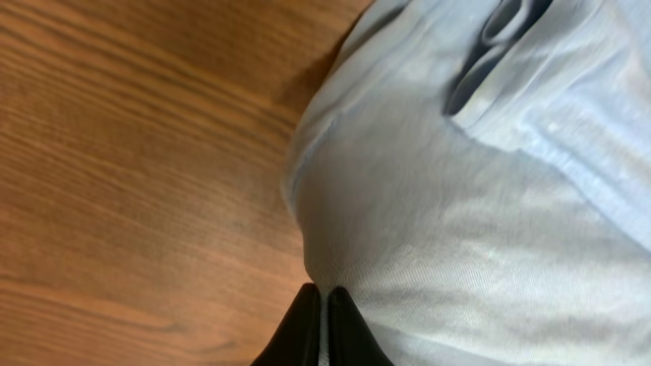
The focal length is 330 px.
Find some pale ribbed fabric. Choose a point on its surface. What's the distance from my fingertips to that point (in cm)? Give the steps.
Where the fingertips would meet: at (323, 300), depth ≈ 9.5 cm
Pale ribbed fabric: at (493, 273), depth ≈ 16.5 cm
Ahead = object depth - fingertip depth = 16.5 - 9.5 = 7.0 cm
Right of the fingertips ≈ 8.5 cm
Down from the fingertips ≈ 1.2 cm
Distance = √(ahead² + right² + down²) = √(7.0² + 8.5² + 1.2²) = 11.1 cm
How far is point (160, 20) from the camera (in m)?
0.145
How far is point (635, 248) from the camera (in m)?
0.179
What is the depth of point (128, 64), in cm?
15.2
